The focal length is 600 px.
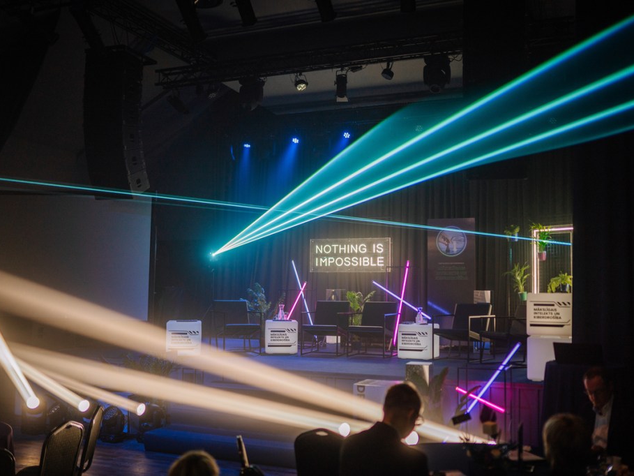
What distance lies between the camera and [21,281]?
8140 mm

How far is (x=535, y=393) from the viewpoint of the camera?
561cm

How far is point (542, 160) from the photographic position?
9.40m

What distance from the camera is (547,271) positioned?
925 cm

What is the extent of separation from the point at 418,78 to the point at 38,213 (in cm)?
597

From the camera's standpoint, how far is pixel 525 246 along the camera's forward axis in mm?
9555

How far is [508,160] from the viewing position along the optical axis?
4.62 m

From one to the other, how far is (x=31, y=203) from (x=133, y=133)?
2.81 m

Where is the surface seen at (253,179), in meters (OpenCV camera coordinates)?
(-1.27, -1.17, 12.11)

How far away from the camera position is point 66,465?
3.37 metres

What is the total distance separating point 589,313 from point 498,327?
4.90 meters

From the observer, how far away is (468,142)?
869 centimetres

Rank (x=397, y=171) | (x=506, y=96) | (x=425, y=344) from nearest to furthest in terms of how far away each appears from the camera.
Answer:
1. (x=506, y=96)
2. (x=425, y=344)
3. (x=397, y=171)

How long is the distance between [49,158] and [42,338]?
2.52 meters

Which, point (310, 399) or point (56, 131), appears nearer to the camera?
point (310, 399)

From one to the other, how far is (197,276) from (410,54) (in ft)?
19.7

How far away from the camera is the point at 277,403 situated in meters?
6.19

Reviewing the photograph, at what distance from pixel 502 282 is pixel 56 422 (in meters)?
6.79

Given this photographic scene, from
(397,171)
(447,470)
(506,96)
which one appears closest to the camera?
(447,470)

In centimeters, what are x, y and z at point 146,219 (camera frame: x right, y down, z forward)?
(-298, -32, 1057)

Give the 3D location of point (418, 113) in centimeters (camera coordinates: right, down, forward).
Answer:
(163, -199, 959)

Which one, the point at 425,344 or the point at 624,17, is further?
the point at 425,344

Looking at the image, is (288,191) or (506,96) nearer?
(506,96)
